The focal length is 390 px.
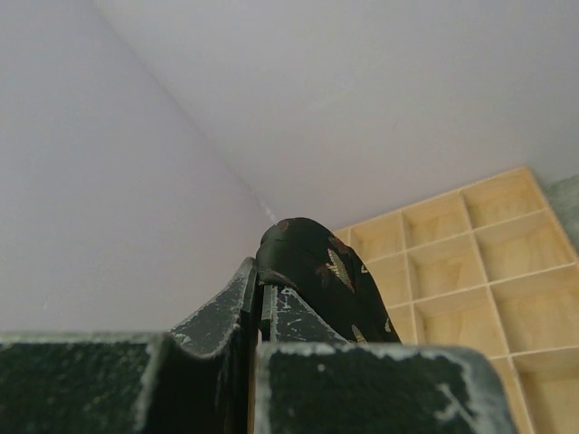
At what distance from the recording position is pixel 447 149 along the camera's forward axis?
0.676m

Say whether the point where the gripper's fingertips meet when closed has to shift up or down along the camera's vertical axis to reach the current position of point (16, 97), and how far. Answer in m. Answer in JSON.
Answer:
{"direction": "up", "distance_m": 0.161}

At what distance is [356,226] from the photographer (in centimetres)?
79.5

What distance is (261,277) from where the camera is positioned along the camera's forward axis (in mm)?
117

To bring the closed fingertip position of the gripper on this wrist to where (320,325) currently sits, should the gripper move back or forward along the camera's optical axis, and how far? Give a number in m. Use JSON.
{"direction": "back", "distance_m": 0.066}

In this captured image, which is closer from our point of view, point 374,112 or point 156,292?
point 156,292

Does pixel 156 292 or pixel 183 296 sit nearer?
pixel 156 292

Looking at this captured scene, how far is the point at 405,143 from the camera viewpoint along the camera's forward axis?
682 millimetres

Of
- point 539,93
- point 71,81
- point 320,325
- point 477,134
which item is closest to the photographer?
point 320,325

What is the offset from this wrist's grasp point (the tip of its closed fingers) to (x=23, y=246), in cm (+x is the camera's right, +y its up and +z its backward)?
(-27.3, -1.3, -25.7)

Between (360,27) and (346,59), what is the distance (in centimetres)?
5.0

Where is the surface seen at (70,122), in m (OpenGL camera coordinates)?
(-0.287, 0.124, -0.502)

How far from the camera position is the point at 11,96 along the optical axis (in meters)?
0.448

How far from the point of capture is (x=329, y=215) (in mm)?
823

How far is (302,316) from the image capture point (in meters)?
0.089

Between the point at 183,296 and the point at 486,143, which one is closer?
the point at 183,296

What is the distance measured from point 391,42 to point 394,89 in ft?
0.236

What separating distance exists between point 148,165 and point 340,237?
405 mm

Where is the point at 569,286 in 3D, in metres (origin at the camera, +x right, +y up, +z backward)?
(0.375, -0.093, -0.525)

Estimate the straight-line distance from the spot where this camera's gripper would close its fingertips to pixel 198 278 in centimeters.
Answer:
48.1

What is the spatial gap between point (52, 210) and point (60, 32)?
269 millimetres

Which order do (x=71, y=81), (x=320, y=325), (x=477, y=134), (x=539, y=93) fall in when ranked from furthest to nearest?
(x=477, y=134)
(x=539, y=93)
(x=71, y=81)
(x=320, y=325)

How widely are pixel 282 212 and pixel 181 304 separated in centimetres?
34.3

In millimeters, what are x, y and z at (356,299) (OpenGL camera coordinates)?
(22, -28, -130)

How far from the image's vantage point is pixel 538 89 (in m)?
0.586

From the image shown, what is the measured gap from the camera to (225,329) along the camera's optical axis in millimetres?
80

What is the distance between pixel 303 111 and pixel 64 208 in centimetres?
40.3
